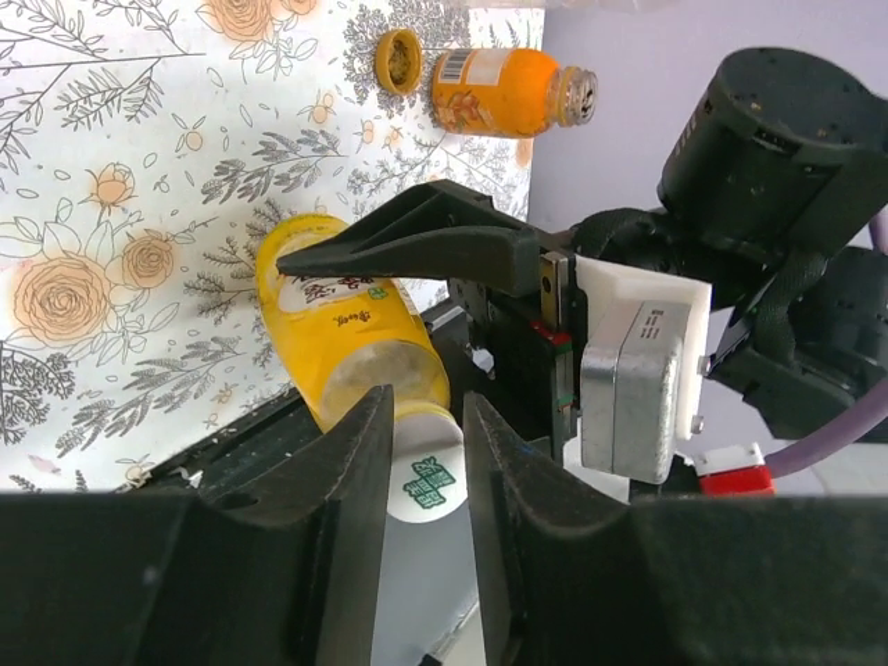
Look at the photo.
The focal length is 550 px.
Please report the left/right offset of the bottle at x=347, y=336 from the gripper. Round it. Left: 1 inch.
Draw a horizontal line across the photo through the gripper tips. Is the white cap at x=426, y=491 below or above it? The white cap at x=426, y=491 appears below the gripper tips in the photo.
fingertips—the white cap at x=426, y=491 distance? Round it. Approx. 1 inch.
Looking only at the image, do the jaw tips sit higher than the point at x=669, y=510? Yes.
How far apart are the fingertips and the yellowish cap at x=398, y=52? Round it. Approx. 12 inches.
